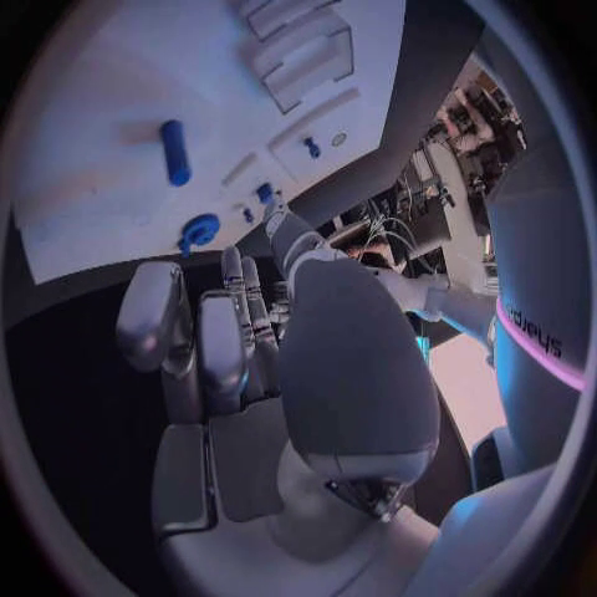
<question>How far apart are the gear at pixel <197, 230> and the cylinder at pixel <175, 153> in real space, point to point? Roughly is fine. Don't use digits.</question>
<answer>Seven inches</answer>
<question>Estimate, in the real 3D scene, the distance from the point at <356, 218> to the point at <437, 204>. Roughly is fine. Don't use digits.</question>
<answer>Thirty-three inches</answer>
<question>I'm wondering how far the point at <423, 230> is from the point at <204, 171>. Roughly is fine. Don't use digits.</question>
<answer>Sixty-five inches</answer>
<question>The cylinder at pixel <175, 153> vs the gear at pixel <197, 230>, which is nearer the lens?</question>
<answer>The cylinder</answer>
